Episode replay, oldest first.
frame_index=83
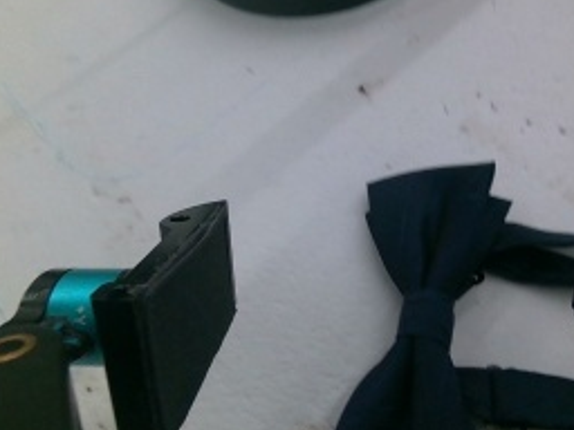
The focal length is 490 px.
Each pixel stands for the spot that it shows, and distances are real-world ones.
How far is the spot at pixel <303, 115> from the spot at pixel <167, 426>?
They're about 17 cm apart.

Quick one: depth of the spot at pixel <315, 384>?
17 cm from the camera.

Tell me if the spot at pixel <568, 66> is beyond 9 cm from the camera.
yes

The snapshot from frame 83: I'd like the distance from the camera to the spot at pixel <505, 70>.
21 cm or so.

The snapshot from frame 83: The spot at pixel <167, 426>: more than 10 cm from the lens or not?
no

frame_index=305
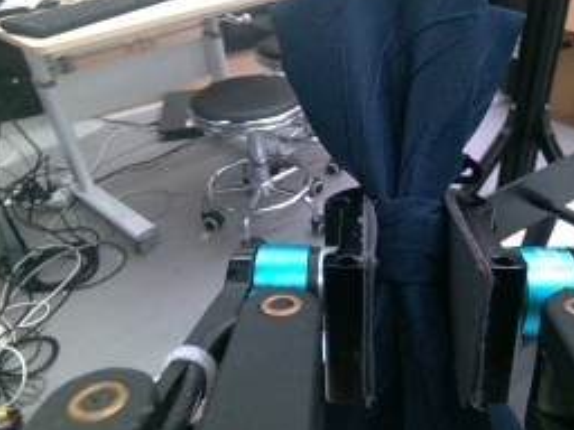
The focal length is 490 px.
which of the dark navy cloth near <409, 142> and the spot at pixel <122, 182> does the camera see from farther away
My answer is the spot at pixel <122, 182>.

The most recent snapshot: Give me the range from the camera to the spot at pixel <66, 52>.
It's 111 cm away.

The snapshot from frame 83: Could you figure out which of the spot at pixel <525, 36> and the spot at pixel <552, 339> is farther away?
The more distant is the spot at pixel <525, 36>.

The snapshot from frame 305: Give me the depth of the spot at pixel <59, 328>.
Depth: 132 cm.

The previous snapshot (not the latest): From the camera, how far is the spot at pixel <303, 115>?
It's about 22 cm away.

